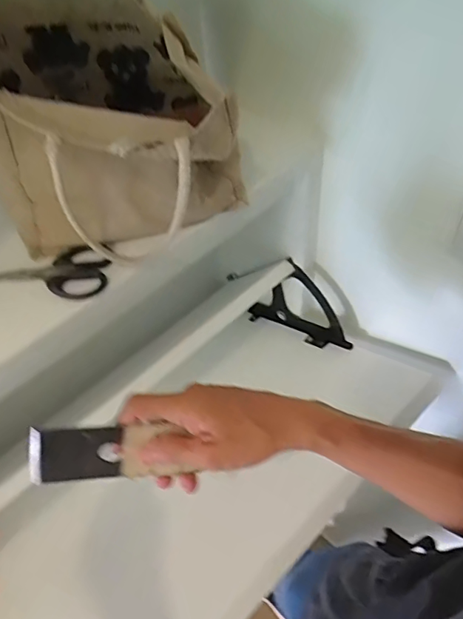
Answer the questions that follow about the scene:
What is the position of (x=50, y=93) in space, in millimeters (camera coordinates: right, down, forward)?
(-168, -199, 458)

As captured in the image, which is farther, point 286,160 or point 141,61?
point 286,160

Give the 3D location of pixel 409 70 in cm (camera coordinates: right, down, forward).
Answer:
(15.1, -20.3, 42.6)

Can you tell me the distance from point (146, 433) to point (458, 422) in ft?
1.433

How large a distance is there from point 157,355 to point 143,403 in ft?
1.175

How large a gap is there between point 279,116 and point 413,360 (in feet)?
1.085

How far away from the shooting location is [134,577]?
19.54 inches

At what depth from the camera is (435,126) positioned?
1.617 ft

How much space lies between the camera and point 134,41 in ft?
1.433

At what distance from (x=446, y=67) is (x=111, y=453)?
406 mm

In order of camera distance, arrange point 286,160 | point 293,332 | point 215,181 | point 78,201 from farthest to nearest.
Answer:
point 293,332 > point 286,160 > point 215,181 > point 78,201

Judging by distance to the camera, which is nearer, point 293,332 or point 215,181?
point 215,181

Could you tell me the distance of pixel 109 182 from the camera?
1.312 ft

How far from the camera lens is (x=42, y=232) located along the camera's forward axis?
439 mm

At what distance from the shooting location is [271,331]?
75.9 centimetres

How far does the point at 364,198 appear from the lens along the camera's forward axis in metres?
0.512

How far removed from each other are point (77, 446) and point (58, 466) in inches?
0.84

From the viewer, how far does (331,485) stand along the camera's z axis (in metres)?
0.519

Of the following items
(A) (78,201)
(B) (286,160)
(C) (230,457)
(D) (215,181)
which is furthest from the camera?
(B) (286,160)

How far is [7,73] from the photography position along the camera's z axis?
1.409 ft

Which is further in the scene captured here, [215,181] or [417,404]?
[417,404]

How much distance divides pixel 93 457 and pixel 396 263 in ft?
1.179

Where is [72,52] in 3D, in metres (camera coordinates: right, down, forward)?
(-0.143, -0.231, 0.446)
